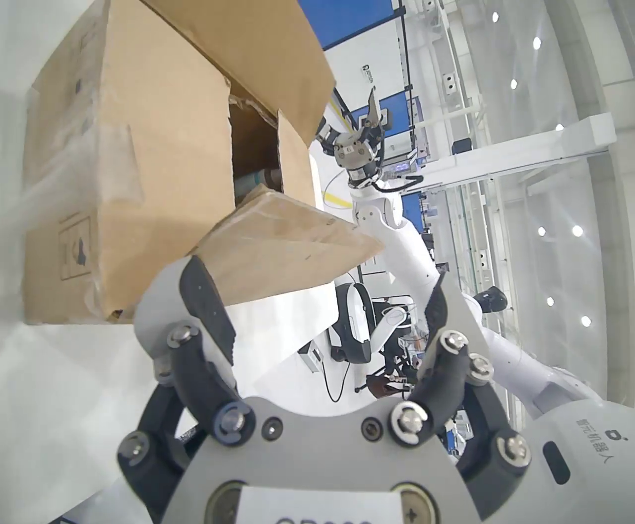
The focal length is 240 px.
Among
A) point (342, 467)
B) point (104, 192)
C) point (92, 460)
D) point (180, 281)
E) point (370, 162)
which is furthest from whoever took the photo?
point (370, 162)

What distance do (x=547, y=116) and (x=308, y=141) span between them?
622.8 centimetres

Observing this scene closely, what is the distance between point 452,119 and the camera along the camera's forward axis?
5266mm

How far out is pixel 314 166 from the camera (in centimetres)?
85.8

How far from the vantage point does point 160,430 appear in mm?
70

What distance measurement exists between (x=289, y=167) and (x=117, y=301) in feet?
0.902

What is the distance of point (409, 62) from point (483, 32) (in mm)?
4033

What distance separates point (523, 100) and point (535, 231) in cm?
286.1

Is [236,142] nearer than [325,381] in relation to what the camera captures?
Yes

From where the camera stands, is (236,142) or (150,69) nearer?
(150,69)

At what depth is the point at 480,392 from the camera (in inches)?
2.93

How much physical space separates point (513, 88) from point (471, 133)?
1.227 meters

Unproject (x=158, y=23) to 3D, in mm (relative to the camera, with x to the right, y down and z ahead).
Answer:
(-133, -193, 172)

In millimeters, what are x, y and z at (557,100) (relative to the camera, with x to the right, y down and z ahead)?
(4282, -2959, 3844)

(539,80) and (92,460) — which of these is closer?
(92,460)

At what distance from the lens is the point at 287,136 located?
352mm

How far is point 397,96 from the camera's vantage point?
11.255 ft

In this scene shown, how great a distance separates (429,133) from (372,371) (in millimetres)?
5419

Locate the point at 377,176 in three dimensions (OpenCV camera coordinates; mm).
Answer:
(104, -161, 444)

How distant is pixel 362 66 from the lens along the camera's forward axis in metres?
2.877

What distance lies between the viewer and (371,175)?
44.3cm

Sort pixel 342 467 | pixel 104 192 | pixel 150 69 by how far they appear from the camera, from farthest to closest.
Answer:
pixel 150 69
pixel 104 192
pixel 342 467

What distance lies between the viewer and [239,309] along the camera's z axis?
0.437 m
